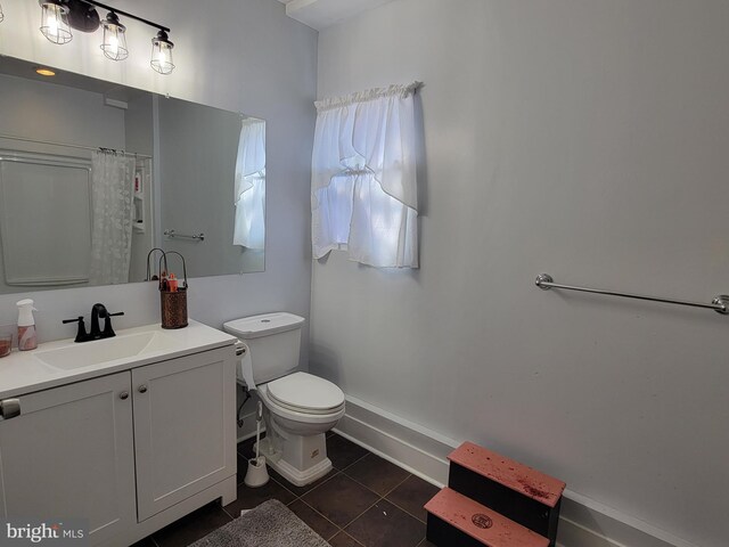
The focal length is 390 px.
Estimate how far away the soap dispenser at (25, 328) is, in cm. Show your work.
Edge pixels: (25, 298), (28, 350)
Actual span: about 19.4 cm
Apparent span = sqrt((28 - 25)^2 + (350 - 298)^2) = 52 px
Depth = focal length * actual span / apparent span = 390 * 19.4 / 52 = 145.5 cm
